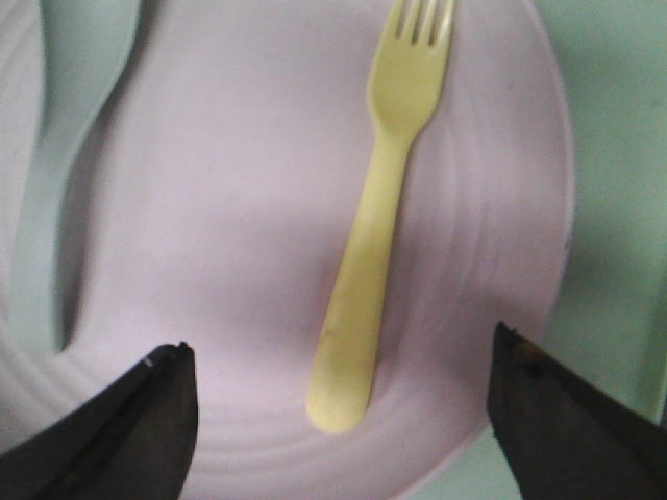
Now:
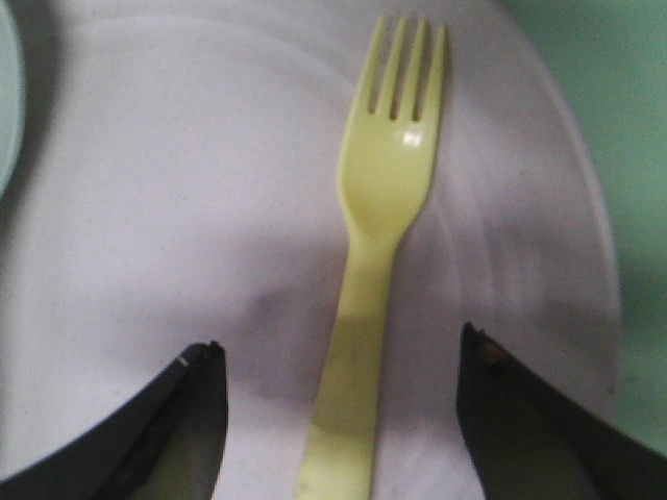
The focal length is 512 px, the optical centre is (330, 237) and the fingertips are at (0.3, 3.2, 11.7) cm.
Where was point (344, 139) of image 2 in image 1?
[375, 57]
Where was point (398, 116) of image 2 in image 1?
[418, 40]
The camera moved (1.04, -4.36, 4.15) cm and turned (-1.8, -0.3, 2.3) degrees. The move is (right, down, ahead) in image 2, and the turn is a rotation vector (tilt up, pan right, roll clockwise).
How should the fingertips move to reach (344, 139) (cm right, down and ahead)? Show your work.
Same point in image 1: (375, 57)
Lens distortion: small
With the camera's turn undone = (375, 57) rotated by (1.8, 0.3, -2.3) degrees = (371, 37)
Parallax in y = 37 − 139 = -102 px
Pixels from centre = 37 − 237 = -200 px
Depth = (focal length × move down − pixels from centre × move ahead) / parallax = (512 × (-4.36) − (-200) × 4.15) / (-102) = (-2232.32 − (-830)) / (-102) = -1402.32 / (-102) = 13.7 cm
Right of the camera = (x − centre x) × depth / focal length = (344 − 330) × 13.7 / 512 = 0.4 cm
Down from the camera = (y − centre y) × depth / focal length = (139 − 237) × 13.7 / 512 = -2.6 cm
Offset = (right, down, depth) − fingertips = (0.4, -2.6, 13.7) − (0.3, 3.2, 11.7) = (0.1, -5.8, 2.0) cm
Between the fingers? no
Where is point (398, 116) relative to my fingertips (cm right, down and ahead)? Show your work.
Same point in image 1: (418, 40)
Lens distortion: small
With the camera's turn undone = (418, 40) rotated by (1.8, 0.3, -2.3) degrees = (413, 18)
Parallax in y = 18 − 116 = -98 px
Pixels from centre = 18 − 237 = -219 px
Depth = (focal length × move down − pixels from centre × move ahead) / parallax = (512 × (-4.36) − (-219) × 4.15) / (-98) = (-2232.32 − (-908.85)) / (-98) = -1323.47 / (-98) = 13.5 cm
Right of the camera = (x − centre x) × depth / focal length = (398 − 330) × 13.5 / 512 = 1.8 cm
Down from the camera = (y − centre y) × depth / focal length = (116 − 237) × 13.5 / 512 = -3.2 cm
Offset = (right, down, depth) − fingertips = (1.8, -3.2, 13.5) − (0.3, 3.2, 11.7) = (1.5, -6.4, 1.8) cm
Between the fingers? no
